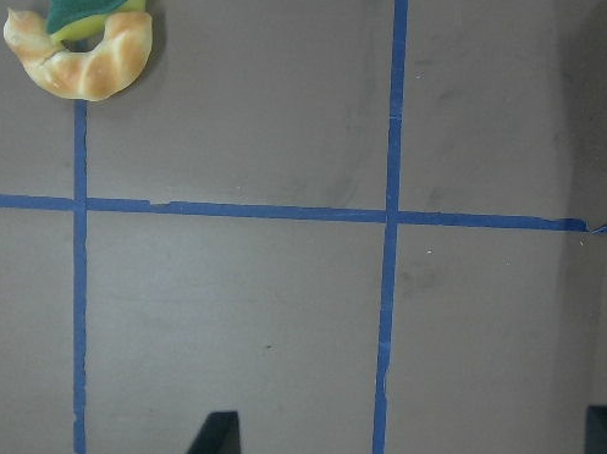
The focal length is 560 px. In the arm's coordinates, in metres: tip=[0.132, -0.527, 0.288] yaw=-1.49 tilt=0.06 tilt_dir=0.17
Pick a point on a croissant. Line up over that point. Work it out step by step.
Croissant: pixel (100, 72)
Going straight down, the gripper lands at: (386, 275)
Offset right in the picture ~ -0.206 m
Offset up in the picture ~ 0.157 m
Picture right, in the arm's axes = (cos(yaw), sin(yaw)) = (cos(-1.49), sin(-1.49)) = (0.081, -0.997)
Picture up, in the arm's axes = (-sin(yaw), cos(yaw)) = (0.997, 0.081)
Move = offset right * picture right + offset up * picture up = -0.206 * (0.081, -0.997) + 0.157 * (0.997, 0.081) = (0.140, 0.218) m
Target = tip + move = (0.132, -0.527) + (0.140, 0.218) = (0.272, -0.309) m
Distance to move = sqrt(0.140**2 + 0.218**2) = 0.259 m
Lined up before moving (within 0.02 m)? 0.259 >= 0.02, so no
